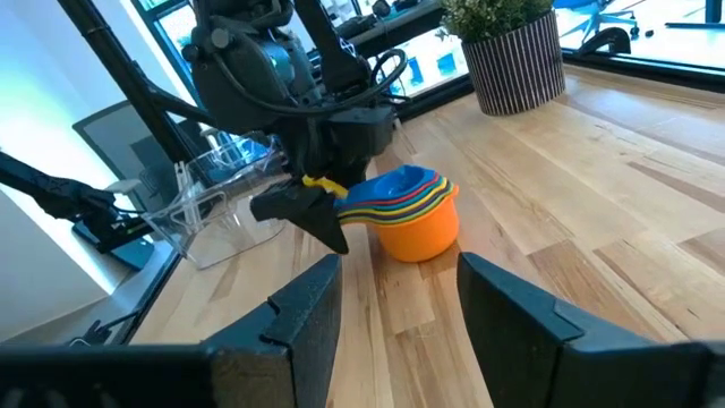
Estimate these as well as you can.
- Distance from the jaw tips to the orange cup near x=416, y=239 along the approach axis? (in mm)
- about 214mm
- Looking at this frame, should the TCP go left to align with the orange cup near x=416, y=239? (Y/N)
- N
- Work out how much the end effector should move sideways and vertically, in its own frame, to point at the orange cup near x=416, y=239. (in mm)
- 32mm right, 94mm down
